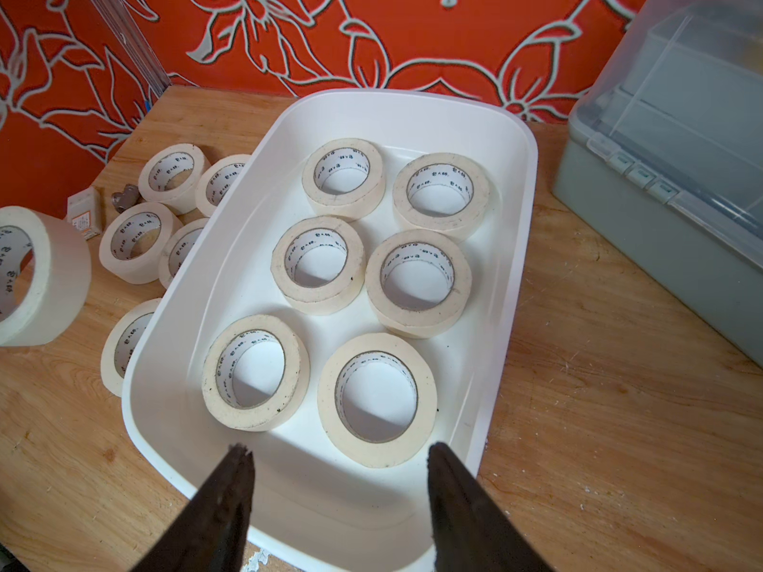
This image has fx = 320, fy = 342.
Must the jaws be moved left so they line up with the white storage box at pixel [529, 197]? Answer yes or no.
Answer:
No.
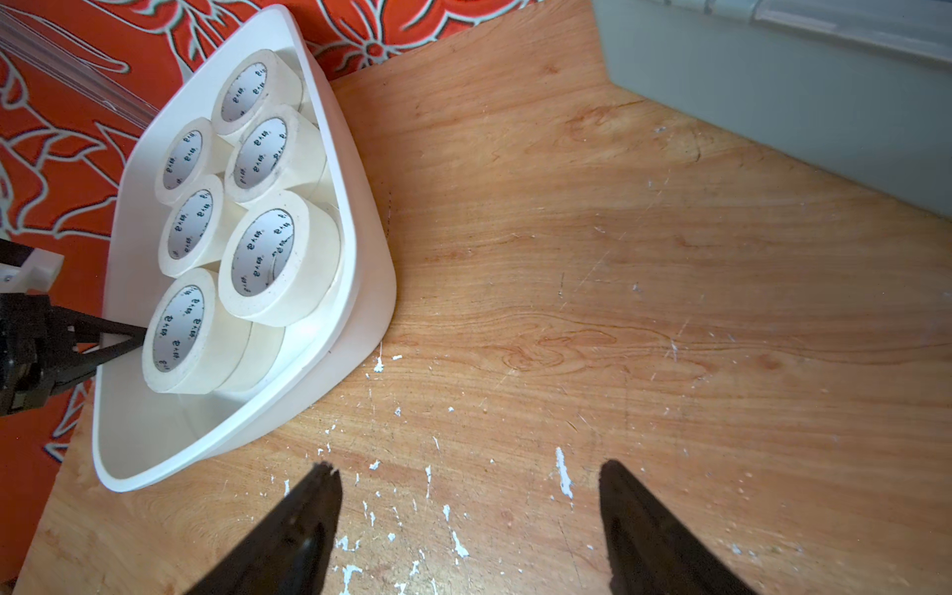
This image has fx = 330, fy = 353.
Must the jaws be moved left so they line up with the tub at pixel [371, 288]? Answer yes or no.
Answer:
Yes.
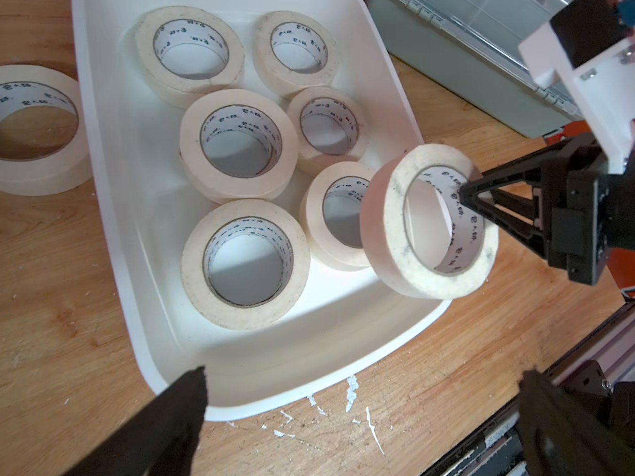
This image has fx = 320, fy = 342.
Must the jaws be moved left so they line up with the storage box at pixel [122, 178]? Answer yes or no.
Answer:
Yes.
